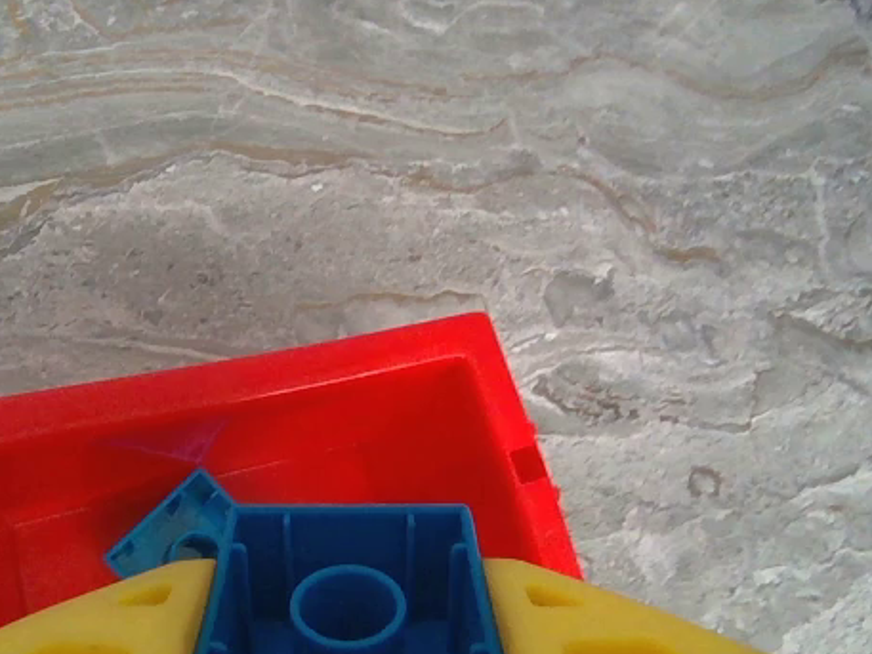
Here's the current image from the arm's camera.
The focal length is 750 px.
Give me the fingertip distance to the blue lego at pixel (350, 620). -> Approx. 4 mm
